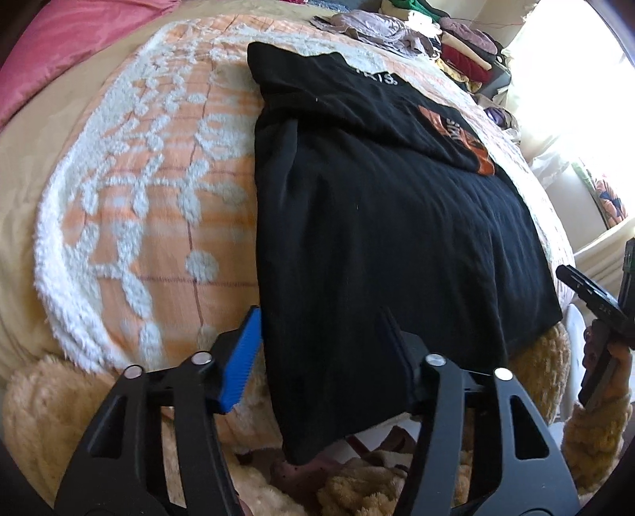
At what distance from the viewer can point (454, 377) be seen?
62mm

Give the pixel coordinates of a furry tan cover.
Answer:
[60, 405]

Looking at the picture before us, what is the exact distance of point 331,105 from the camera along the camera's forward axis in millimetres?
184

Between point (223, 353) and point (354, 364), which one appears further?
point (354, 364)

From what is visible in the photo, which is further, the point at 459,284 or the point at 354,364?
the point at 459,284

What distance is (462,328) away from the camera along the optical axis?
0.16m

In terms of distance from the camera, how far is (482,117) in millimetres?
525

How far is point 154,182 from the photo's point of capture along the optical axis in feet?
0.42

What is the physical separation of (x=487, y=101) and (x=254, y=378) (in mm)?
2005

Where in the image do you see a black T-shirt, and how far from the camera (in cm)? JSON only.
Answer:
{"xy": [389, 222], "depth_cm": 15.8}

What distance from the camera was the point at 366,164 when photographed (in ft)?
0.57

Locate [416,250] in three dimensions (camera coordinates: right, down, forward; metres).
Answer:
(0.069, -0.002, 0.160)

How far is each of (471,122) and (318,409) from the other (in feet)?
2.00

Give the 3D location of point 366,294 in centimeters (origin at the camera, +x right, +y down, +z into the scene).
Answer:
(2.9, 2.4, 13.8)

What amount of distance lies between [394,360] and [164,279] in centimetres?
11.7

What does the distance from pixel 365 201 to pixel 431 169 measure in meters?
0.11

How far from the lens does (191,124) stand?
16.7 cm

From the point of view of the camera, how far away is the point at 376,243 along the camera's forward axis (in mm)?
150

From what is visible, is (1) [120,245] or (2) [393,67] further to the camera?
(2) [393,67]
